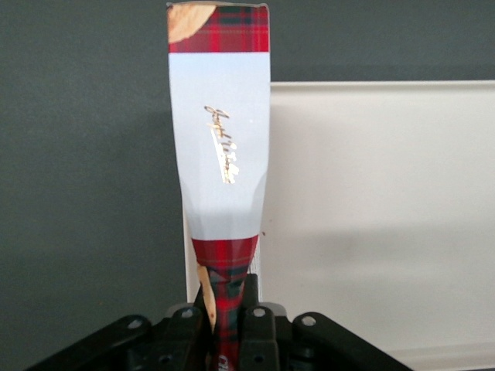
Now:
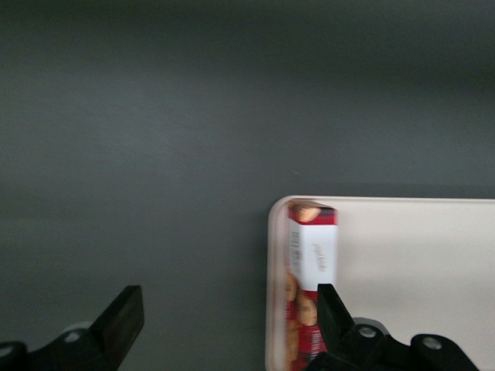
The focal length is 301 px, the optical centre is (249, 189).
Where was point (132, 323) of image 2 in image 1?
on the gripper
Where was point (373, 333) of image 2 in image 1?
on the gripper
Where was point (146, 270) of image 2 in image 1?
[20, 221]
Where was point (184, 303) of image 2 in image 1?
[87, 269]
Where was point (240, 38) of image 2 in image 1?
out of view
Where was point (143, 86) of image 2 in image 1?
out of view
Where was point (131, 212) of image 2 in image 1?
out of view
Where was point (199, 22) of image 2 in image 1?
out of view
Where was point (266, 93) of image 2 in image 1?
out of view
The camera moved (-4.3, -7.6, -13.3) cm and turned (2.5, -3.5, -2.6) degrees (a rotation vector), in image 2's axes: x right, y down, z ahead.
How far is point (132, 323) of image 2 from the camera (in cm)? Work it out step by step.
Match in image 1: it moves with the camera, so can't triangulate
Estimated depth ~ 13.6 cm
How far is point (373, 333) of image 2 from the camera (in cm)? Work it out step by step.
Match in image 1: it moves with the camera, so can't triangulate
Estimated depth ~ 10.3 cm
